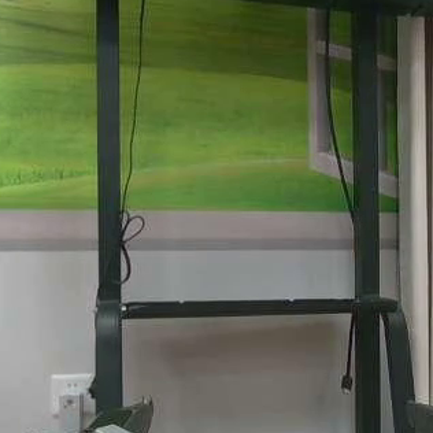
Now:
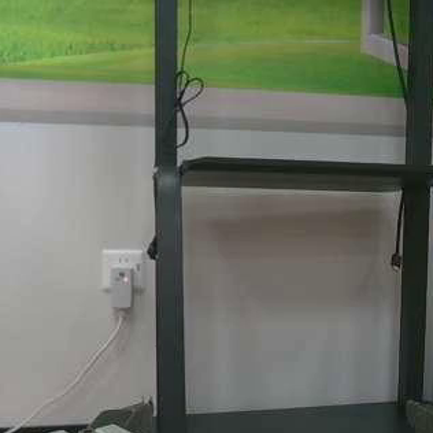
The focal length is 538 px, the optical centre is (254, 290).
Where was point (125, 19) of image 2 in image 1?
[73, 148]
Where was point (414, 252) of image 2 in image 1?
[365, 371]
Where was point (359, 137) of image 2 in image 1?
[310, 252]
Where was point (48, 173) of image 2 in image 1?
out of view
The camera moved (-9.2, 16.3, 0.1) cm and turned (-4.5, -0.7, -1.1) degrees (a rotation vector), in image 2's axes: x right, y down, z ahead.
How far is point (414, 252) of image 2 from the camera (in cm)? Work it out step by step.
Match in image 1: (365, 371)
Lens distortion: small
Without the rotation = (365, 371) rotated by (4.5, 0.7, 1.1) degrees = (370, 331)
Shift in y = 331 - 252 = 79 px
Pixels from centre = 331 - 290 = 41 px
Depth = (focal length × move down - pixels from centre × move ahead) / shift = (538 × 16.3 - 41 × 0.1) / 79 = (8769.4 - 4.1) / 79 = 8765.3 / 79 = 111.0 cm
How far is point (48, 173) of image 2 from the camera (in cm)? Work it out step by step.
Match in image 1: out of view, so can't triangulate
Estimated depth ≈ 107.2 cm
